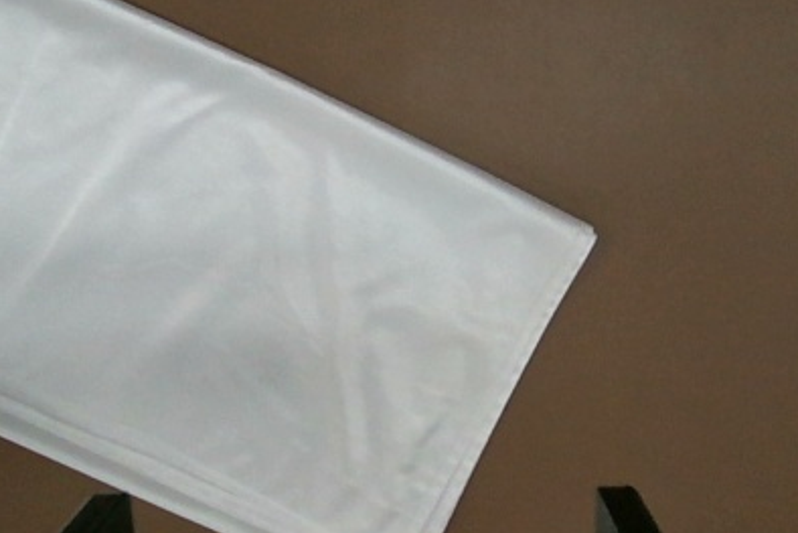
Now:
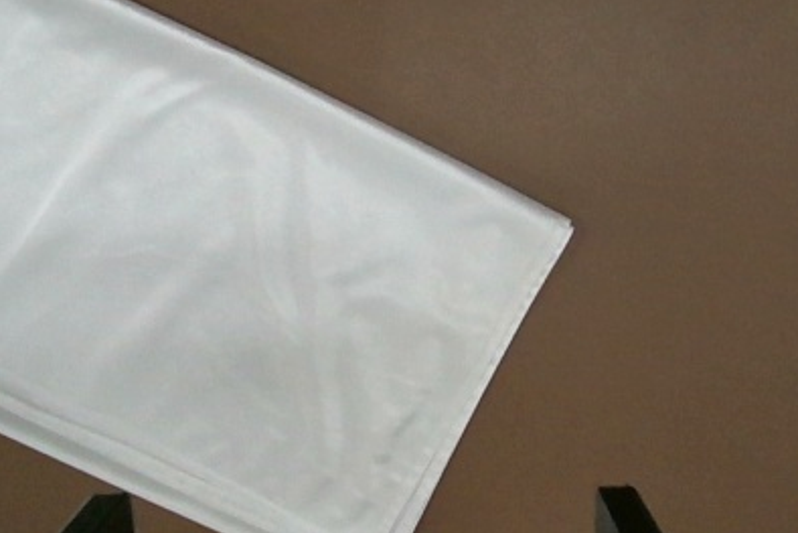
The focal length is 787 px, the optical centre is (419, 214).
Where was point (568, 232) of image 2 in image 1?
[591, 239]
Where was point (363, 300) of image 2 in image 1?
[386, 310]
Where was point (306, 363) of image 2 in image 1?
[330, 374]
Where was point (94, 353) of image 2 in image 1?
[117, 366]
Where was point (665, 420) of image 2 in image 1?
[689, 426]
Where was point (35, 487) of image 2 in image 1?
[60, 500]
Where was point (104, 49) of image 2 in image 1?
[125, 62]
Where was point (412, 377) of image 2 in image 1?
[435, 387]
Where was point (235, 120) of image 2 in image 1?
[257, 132]
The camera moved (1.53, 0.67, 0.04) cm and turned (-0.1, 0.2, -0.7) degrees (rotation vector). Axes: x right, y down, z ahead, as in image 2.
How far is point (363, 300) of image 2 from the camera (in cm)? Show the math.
In image 1: (386, 310)
Lens distortion: small
With the camera's turn undone = (386, 310) rotated by (0.1, -0.2, 0.7) degrees = (382, 308)
Shift in x = 382 − 363 = 19 px
Pixels from centre = 382 − 419 = -37 px
Depth = (focal length × move right − pixels from centre × move ahead) / shift = (787 × 1.53 − (-37) × 0.04) / 19 = (1204.11 − (-1.48)) / 19 = 1205.59 / 19 = 63.5 cm
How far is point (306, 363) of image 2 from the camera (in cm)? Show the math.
In image 1: (330, 374)
Lens distortion: small
With the camera's turn undone = (330, 374) rotated by (0.1, -0.2, 0.7) degrees = (325, 372)
Shift in x = 325 − 306 = 19 px
Pixels from centre = 325 − 419 = -94 px
Depth = (focal length × move right − pixels from centre × move ahead) / shift = (787 × 1.53 − (-94) × 0.04) / 19 = (1204.11 − (-3.76)) / 19 = 1207.87 / 19 = 63.6 cm
